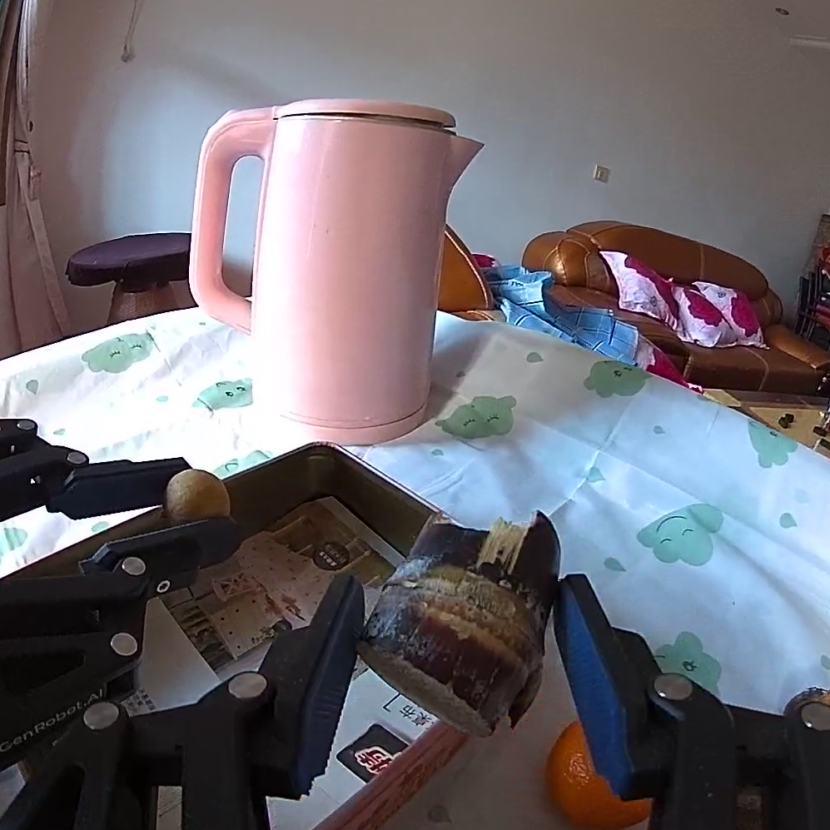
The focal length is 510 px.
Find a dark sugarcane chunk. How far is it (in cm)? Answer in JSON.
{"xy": [463, 628], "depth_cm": 9.6}
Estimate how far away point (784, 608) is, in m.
0.26
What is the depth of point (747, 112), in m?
2.52
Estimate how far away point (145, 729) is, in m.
0.06
